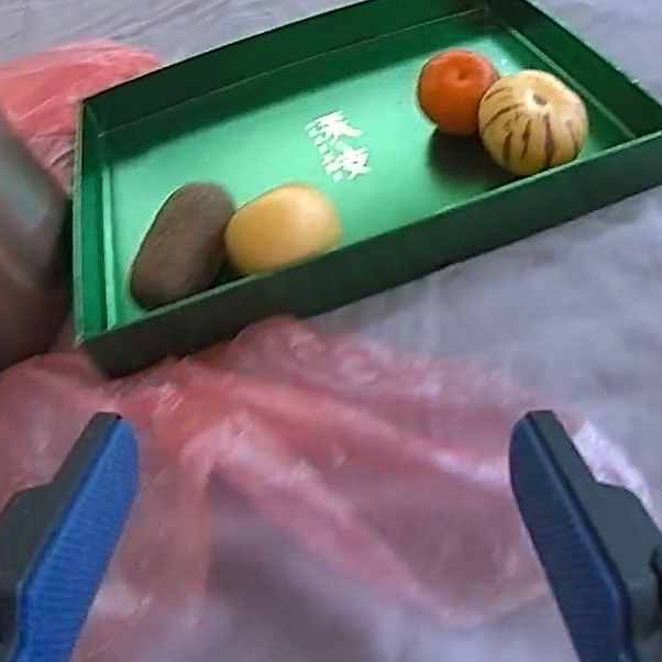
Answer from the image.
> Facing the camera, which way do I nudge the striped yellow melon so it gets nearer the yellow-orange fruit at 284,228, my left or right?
Right
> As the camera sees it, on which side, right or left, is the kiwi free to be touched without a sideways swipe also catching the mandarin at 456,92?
Left
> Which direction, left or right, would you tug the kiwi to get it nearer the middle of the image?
Right
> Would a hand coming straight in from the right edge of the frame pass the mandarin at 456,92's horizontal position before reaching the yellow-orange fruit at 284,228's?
Yes
